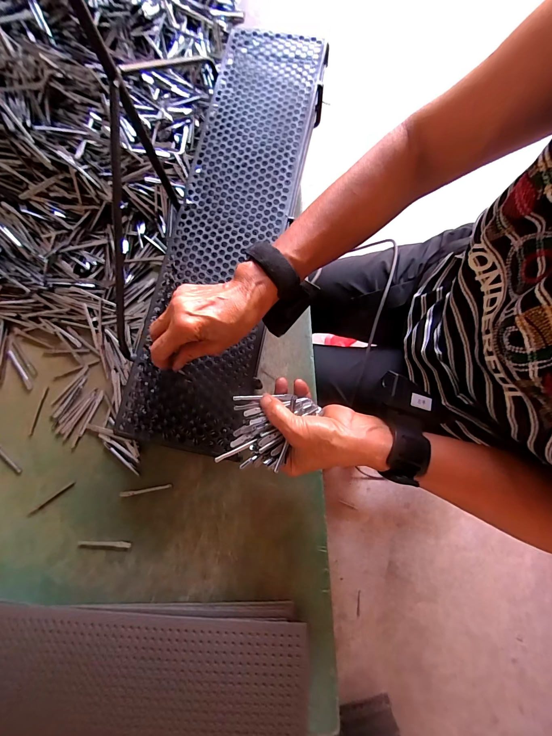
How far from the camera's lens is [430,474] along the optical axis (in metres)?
0.274

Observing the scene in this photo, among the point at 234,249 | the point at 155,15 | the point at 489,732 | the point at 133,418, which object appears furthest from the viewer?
the point at 489,732

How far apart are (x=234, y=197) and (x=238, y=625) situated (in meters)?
0.512

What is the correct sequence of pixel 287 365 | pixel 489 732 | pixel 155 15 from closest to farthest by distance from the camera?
pixel 287 365
pixel 155 15
pixel 489 732

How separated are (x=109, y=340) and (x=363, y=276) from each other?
39.0 cm

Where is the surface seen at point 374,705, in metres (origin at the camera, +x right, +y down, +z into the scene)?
(0.246, 0.839, 0.774)

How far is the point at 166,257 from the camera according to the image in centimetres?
39.1

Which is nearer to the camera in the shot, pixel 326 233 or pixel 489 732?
pixel 326 233

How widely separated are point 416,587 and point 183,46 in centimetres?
132.4

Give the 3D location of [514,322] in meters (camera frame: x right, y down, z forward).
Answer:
(0.181, -0.034, 0.236)

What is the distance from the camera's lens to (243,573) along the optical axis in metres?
0.379

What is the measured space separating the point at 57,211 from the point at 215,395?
14.04 inches

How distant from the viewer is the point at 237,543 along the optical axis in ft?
1.266

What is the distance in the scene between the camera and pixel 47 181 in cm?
43.0

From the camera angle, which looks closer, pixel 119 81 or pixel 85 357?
pixel 119 81

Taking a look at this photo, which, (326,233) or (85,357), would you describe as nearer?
(326,233)

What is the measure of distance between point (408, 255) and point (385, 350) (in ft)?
0.489

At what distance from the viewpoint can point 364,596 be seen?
2.925 ft

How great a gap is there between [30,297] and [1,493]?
27.1 centimetres

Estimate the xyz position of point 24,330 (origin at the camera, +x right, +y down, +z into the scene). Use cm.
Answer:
(-36.2, -5.4, 44.7)

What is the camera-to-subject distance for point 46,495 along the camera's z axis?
0.410 m

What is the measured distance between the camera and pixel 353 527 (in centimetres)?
93.4

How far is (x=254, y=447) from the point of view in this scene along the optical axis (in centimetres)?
30.4
